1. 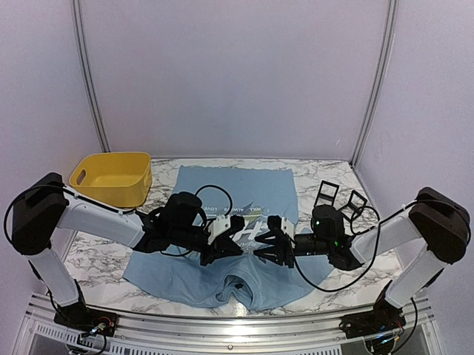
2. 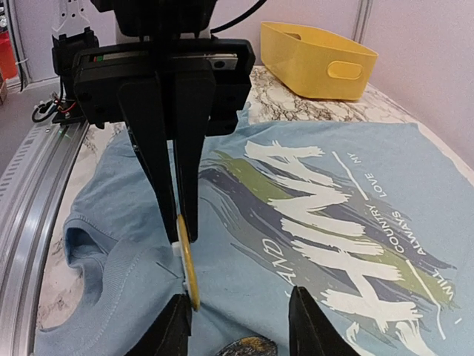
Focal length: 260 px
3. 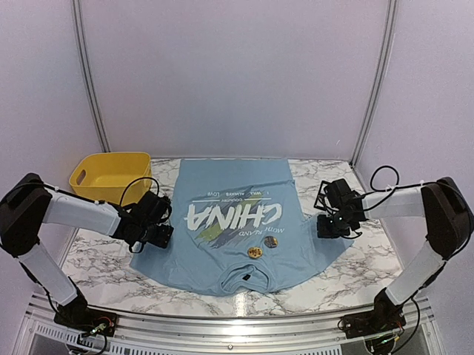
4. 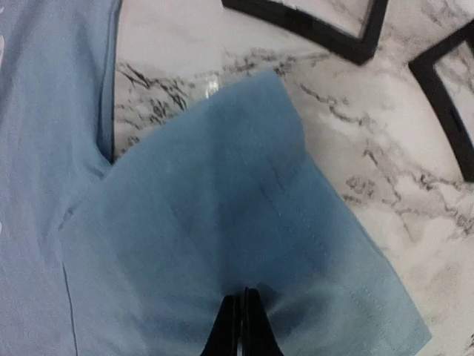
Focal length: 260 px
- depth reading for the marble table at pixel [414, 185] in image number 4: 0.095 m.
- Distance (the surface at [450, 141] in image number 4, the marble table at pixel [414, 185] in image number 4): 0.033 m.
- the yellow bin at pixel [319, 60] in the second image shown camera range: 0.422 m.
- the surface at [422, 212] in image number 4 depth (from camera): 0.095 m.
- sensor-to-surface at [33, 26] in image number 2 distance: 0.455 m.
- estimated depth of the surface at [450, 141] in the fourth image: 0.093 m.
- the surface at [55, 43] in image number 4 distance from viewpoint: 0.098 m.
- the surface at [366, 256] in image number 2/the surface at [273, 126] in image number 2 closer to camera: The surface at [366, 256] in image number 2.
